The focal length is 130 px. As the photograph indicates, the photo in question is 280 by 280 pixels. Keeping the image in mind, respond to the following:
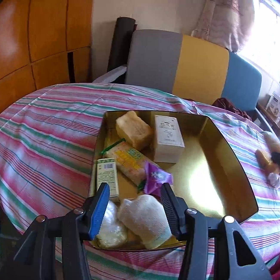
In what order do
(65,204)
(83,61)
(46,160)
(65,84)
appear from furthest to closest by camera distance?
1. (83,61)
2. (65,84)
3. (46,160)
4. (65,204)

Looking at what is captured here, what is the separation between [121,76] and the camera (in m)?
0.960

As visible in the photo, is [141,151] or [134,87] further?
[134,87]

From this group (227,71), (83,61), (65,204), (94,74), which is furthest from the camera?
(94,74)

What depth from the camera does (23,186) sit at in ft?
0.582

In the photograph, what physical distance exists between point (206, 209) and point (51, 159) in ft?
1.077

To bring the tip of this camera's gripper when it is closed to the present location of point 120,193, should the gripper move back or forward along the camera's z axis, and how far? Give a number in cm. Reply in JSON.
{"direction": "forward", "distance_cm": 7.9}

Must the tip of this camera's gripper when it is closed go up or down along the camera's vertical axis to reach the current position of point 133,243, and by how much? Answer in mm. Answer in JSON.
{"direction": "down", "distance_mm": 98}

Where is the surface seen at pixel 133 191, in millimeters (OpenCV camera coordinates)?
(-10, 87, 212)

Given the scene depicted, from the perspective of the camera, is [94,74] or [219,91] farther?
[94,74]

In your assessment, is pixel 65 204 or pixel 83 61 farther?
pixel 83 61

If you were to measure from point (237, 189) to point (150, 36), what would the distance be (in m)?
1.051

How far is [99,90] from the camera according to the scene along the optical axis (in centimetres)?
49.2

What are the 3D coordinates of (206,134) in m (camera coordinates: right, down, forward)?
(0.182, -0.016, 0.328)

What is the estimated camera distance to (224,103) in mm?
635

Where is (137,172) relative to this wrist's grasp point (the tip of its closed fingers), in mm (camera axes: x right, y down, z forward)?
(1, 9, 88)

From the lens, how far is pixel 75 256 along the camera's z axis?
0.034m

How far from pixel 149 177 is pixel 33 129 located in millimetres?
365

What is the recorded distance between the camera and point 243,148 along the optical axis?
1.121 ft

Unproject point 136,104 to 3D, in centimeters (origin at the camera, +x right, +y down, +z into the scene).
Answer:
(-1.3, -11.7, 42.7)

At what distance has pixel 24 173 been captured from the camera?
0.199 meters

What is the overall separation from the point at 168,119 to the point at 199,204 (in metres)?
0.185

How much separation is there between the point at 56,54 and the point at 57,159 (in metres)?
0.932

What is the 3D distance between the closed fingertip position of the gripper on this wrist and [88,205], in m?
0.059

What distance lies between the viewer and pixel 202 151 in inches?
11.74

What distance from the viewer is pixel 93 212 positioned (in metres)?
0.069

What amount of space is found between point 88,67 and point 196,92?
1061 mm
